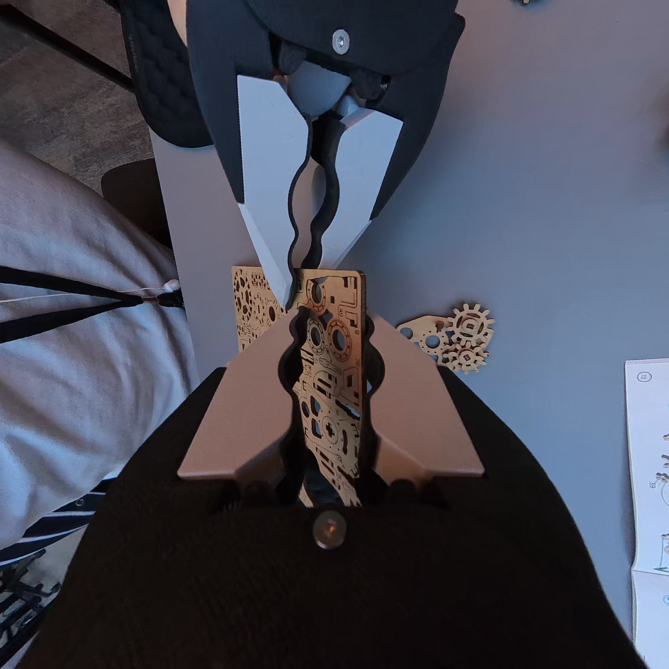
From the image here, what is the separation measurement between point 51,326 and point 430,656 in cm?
32.2

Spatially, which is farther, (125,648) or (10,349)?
(10,349)

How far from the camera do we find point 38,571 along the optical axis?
240.6 cm

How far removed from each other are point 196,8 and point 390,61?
0.061m

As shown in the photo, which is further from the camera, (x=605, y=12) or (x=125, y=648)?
(x=605, y=12)

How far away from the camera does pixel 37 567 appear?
2.381 metres

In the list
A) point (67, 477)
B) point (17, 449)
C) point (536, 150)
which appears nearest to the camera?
point (536, 150)

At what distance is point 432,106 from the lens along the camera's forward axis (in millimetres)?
112

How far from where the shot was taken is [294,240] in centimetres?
13.1

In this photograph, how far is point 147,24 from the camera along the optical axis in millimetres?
209

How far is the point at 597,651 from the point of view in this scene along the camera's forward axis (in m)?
0.040

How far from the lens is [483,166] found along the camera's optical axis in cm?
17.2

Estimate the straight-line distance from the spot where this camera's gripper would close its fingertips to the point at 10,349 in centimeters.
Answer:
26.4

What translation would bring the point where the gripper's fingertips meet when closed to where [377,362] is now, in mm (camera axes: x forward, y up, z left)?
(-55, -23, -17)

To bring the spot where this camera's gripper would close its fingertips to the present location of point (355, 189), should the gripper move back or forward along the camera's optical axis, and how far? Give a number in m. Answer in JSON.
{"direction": "back", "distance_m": 0.028}

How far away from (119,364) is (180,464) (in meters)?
0.282

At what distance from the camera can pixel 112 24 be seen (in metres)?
1.041

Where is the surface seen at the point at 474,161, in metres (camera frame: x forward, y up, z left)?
(0.173, 0.107, -0.087)

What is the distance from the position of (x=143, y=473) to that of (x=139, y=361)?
0.286 meters

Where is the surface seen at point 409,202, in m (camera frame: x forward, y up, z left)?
(0.191, 0.090, -0.051)

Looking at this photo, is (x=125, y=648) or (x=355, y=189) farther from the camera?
(x=355, y=189)

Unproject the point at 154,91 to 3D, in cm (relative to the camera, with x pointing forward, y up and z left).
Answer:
(22.0, 19.0, 14.1)

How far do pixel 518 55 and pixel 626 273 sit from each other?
136 millimetres

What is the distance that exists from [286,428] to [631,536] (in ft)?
0.889

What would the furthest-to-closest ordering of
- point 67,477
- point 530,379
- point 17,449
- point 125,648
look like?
point 67,477, point 17,449, point 530,379, point 125,648

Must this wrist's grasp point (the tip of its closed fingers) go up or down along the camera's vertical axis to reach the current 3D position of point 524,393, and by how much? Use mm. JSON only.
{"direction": "down", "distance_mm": 54}

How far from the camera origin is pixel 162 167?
0.849 ft
